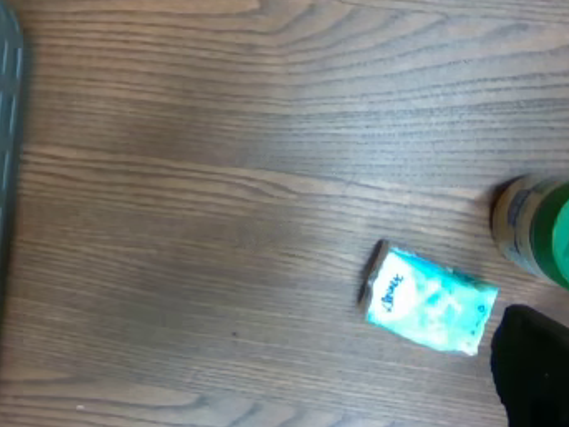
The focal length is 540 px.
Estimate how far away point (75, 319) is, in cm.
39.0
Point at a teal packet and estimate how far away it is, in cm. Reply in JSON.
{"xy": [428, 303], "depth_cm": 34.3}
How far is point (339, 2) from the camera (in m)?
0.381
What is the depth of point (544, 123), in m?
0.367
